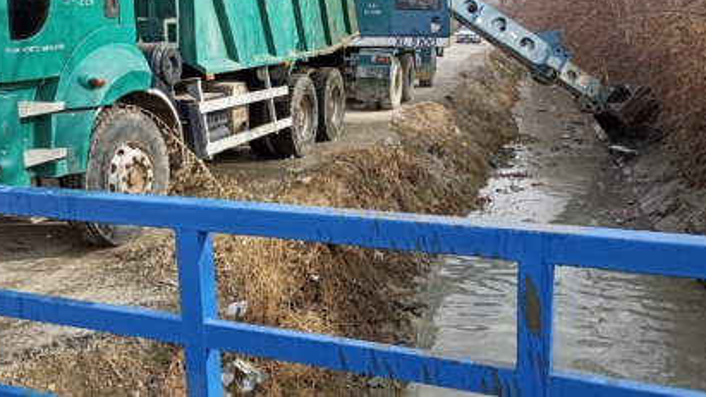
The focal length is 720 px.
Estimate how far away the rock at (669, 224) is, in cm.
871.9
